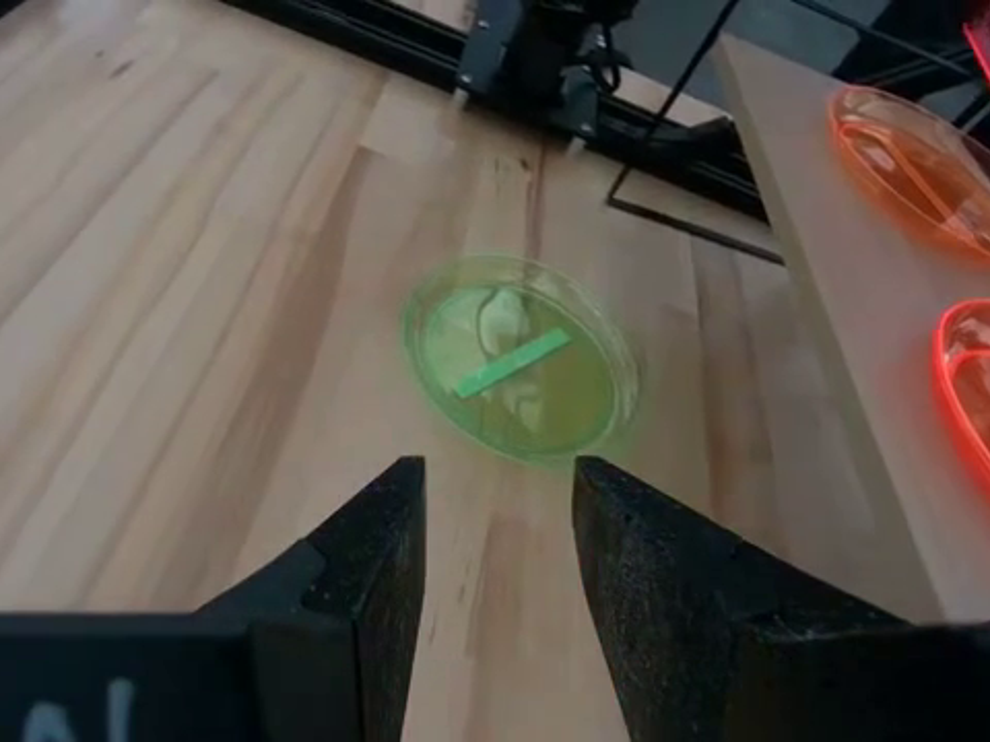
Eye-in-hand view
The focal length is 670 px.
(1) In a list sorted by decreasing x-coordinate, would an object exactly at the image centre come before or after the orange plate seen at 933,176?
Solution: after
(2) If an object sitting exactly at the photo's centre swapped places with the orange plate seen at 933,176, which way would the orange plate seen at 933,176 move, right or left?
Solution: left
